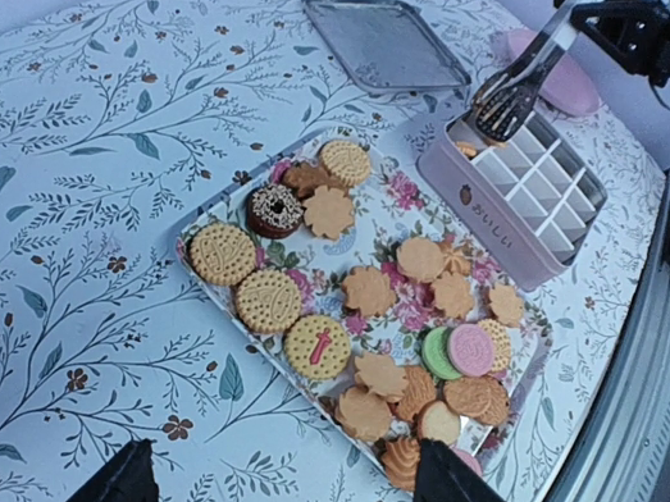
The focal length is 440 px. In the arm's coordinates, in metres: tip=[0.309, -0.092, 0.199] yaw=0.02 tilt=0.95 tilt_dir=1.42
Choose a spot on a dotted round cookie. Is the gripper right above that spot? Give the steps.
Dotted round cookie: pixel (346, 160)
Going straight down, the gripper lands at: (217, 457)
Error right in the image ≈ 0.099 m
Error up in the image ≈ 0.249 m
Image right, in the arm's axes = (cos(yaw), sin(yaw)) = (cos(0.02), sin(0.02)) = (1.000, 0.020)
Image up, in the arm's axes = (-sin(yaw), cos(yaw)) = (-0.020, 1.000)
Move = error right × image right + error up × image up = 0.099 × (1.000, 0.020) + 0.249 × (-0.020, 1.000) = (0.094, 0.251) m
Goal = tip + move = (0.309, -0.092) + (0.094, 0.251) = (0.403, 0.159) m
Distance to move = √(0.094² + 0.251²) = 0.268 m
Lined up (within 0.02 m)? 0.268 ≥ 0.02, so no
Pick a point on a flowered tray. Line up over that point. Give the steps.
Flowered tray: pixel (397, 208)
Going straight down, the gripper lands at: (217, 457)
Error right in the image ≈ 0.150 m
Error up in the image ≈ 0.212 m
Image right, in the arm's axes = (cos(yaw), sin(yaw)) = (cos(0.02), sin(0.02)) = (1.000, 0.020)
Image up, in the arm's axes = (-sin(yaw), cos(yaw)) = (-0.020, 1.000)
Move = error right × image right + error up × image up = 0.150 × (1.000, 0.020) + 0.212 × (-0.020, 1.000) = (0.146, 0.215) m
Goal = tip + move = (0.309, -0.092) + (0.146, 0.215) = (0.455, 0.123) m
Distance to move = √(0.146² + 0.215²) = 0.260 m
Lined up before the move (within 0.02 m)? 0.260 ≥ 0.02, so no
